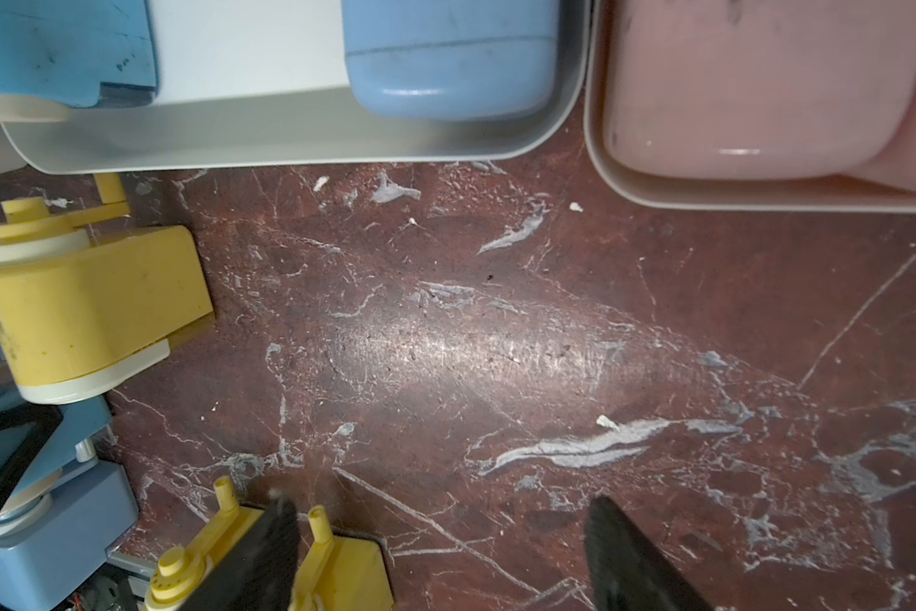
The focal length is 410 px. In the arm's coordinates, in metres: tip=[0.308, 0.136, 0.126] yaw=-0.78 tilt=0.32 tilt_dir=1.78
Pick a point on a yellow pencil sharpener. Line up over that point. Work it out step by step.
Yellow pencil sharpener: pixel (91, 307)
Going straight down, the gripper lands at: (506, 324)
Offset right in the image ≈ -0.181 m
Offset up in the image ≈ 0.011 m
Image right, in the arm's axes = (cos(yaw), sin(yaw)) = (cos(-0.78), sin(-0.78)) = (0.711, -0.703)
Image up, in the arm's axes = (-sin(yaw), cos(yaw)) = (0.703, 0.711)
Move = offset right × image right + offset up × image up = -0.181 × (0.711, -0.703) + 0.011 × (0.703, 0.711) = (-0.121, 0.135) m
Target = tip + move = (0.308, 0.136) + (-0.121, 0.135) = (0.187, 0.271) m
Length of the move = √((-0.121)² + 0.135²) = 0.181 m
Already lined up (within 0.02 m)? 0.181 ≥ 0.02, so no
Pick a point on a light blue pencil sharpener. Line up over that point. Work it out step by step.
Light blue pencil sharpener: pixel (5, 29)
Going straight down, the gripper lands at: (506, 324)
Offset right in the image ≈ -0.183 m
Offset up in the image ≈ 0.115 m
Image right, in the arm's axes = (cos(yaw), sin(yaw)) = (cos(-0.78), sin(-0.78)) = (0.711, -0.703)
Image up, in the arm's axes = (-sin(yaw), cos(yaw)) = (0.703, 0.711)
Move = offset right × image right + offset up × image up = -0.183 × (0.711, -0.703) + 0.115 × (0.703, 0.711) = (-0.049, 0.210) m
Target = tip + move = (0.308, 0.136) + (-0.049, 0.210) = (0.259, 0.346) m
Length of the move = √((-0.049)² + 0.210²) = 0.216 m
Already lined up (within 0.02 m)? 0.216 ≥ 0.02, so no
